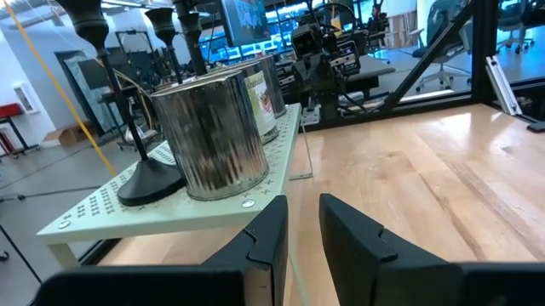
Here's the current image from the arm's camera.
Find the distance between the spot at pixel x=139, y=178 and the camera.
Around 251 millimeters.

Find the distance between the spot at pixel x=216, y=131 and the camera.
Around 201 millimeters.

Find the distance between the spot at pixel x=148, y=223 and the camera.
Around 211 millimeters.

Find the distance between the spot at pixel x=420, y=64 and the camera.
Around 658 millimeters.

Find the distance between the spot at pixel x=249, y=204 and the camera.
Around 203 millimeters.

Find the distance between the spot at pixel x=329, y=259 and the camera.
Around 91 millimeters.

